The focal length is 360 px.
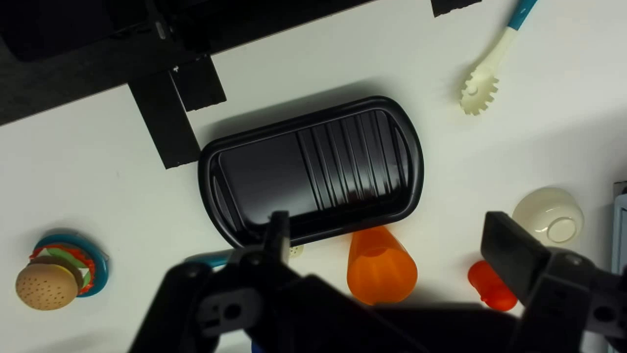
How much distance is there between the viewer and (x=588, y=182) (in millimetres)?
445

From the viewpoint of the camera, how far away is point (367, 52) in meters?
0.387

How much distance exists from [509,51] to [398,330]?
1.309 ft

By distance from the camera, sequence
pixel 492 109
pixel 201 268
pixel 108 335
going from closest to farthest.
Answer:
1. pixel 201 268
2. pixel 492 109
3. pixel 108 335

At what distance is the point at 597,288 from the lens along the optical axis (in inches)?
4.33

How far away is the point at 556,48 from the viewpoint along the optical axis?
1.267ft

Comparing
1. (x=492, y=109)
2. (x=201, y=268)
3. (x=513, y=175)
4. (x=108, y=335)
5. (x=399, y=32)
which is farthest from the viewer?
(x=108, y=335)

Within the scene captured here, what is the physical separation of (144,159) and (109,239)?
0.421 ft

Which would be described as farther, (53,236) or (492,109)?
(53,236)

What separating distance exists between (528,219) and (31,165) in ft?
1.993

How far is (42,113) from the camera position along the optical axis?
1.348 feet

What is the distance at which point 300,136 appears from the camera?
16.48 inches

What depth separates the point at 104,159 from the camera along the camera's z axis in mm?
430

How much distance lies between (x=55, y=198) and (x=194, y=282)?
0.452m

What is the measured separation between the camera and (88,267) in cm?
45.7

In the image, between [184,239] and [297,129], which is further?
[184,239]

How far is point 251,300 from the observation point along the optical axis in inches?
4.42

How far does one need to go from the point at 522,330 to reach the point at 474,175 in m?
0.394

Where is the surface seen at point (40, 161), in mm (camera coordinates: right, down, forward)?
(-331, -20, 431)

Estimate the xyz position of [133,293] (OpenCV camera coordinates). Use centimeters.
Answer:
(-25.6, 16.3, 50.5)

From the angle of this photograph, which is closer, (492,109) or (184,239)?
(492,109)

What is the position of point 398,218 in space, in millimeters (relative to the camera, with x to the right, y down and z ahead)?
(97, 48, 425)

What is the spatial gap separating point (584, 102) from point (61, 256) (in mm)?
645
